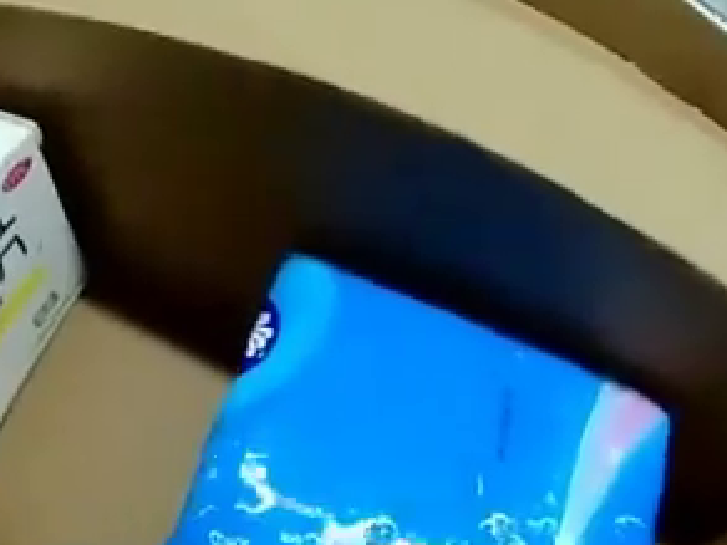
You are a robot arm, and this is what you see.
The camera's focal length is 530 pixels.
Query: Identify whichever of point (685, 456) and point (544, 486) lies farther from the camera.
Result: point (685, 456)
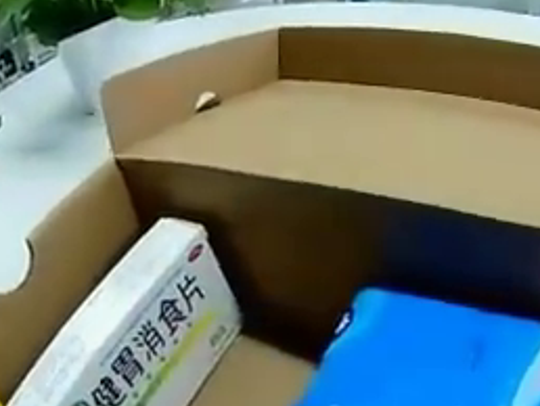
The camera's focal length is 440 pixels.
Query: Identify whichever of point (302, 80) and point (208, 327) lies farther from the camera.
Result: point (302, 80)
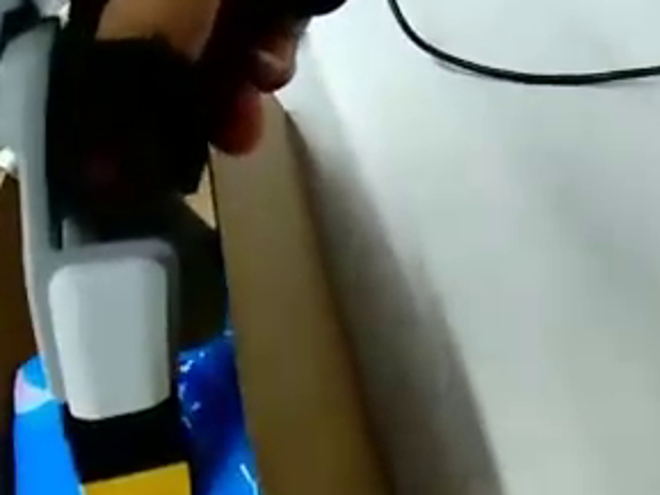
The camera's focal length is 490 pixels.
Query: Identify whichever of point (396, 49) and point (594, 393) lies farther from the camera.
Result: point (396, 49)
